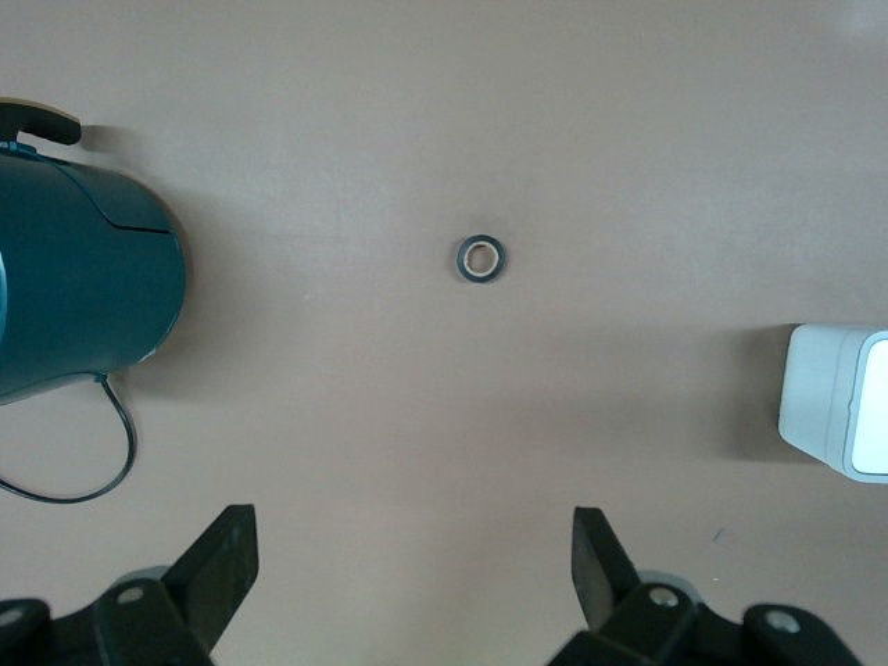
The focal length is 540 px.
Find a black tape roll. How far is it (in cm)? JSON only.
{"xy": [482, 258], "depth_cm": 60.8}
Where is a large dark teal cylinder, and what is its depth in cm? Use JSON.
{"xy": [77, 299], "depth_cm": 43.4}
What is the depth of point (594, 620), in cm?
13.5
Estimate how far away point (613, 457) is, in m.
0.640
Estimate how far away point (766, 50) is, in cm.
57.6
